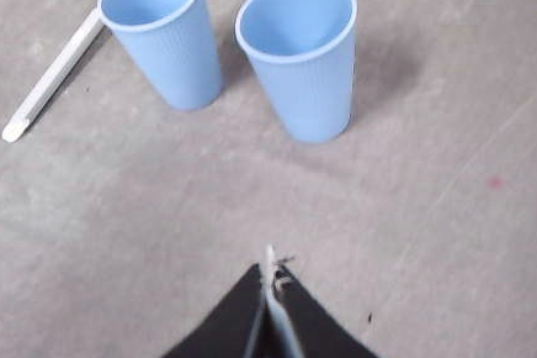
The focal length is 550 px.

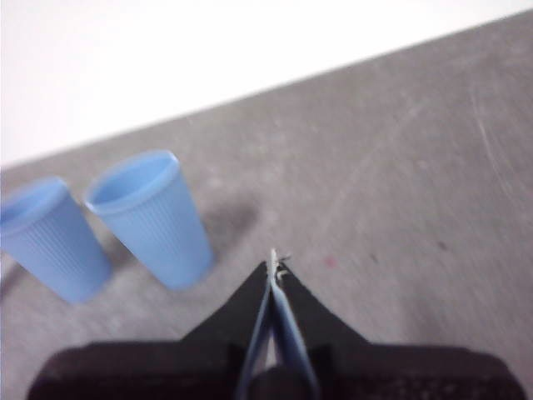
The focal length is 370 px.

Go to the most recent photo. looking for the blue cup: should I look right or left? left
